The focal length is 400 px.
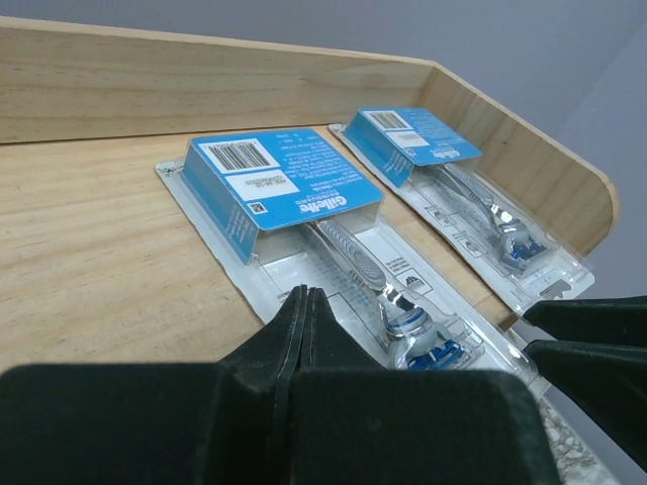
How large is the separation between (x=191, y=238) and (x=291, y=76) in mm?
136

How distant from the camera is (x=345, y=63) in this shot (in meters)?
0.275

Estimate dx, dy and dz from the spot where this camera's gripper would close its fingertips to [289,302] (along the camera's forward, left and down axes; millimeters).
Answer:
(-22, 5, -1)

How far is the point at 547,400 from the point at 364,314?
0.759 m

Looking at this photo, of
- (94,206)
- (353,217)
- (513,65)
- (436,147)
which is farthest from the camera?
(513,65)

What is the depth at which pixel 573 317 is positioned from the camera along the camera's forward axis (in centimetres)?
19.9

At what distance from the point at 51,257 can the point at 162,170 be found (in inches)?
2.88

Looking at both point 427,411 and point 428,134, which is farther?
point 428,134

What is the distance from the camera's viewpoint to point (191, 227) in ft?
0.599

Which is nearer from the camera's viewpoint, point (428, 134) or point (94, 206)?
point (94, 206)

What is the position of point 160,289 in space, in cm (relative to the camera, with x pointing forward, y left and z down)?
(15.4, 6.5, 1.6)

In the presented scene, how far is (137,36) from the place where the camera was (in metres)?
0.186

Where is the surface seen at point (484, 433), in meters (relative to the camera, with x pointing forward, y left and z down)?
(0.030, -0.012, 0.014)

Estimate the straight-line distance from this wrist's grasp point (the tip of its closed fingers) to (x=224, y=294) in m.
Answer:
0.037

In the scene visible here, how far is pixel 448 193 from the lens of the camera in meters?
0.277

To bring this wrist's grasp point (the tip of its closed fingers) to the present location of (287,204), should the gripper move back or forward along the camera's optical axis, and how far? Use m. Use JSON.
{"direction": "forward", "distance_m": 0.033}

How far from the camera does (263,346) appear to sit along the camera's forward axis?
0.090 meters

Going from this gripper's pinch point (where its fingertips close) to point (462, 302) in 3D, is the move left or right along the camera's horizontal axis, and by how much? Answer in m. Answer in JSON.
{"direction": "right", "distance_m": 0.076}

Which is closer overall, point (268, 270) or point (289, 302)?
point (289, 302)

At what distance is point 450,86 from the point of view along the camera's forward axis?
330 millimetres

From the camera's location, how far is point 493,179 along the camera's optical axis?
1.049 feet

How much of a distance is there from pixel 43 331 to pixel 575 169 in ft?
1.036

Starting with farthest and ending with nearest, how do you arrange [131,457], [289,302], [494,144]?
[494,144]
[289,302]
[131,457]

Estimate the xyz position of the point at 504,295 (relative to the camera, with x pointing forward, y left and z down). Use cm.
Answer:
(22.0, -10.0, 2.7)

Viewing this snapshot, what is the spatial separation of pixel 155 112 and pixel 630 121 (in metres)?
0.717

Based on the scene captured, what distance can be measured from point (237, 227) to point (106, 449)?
15.0 cm

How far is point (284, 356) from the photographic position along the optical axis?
84 mm
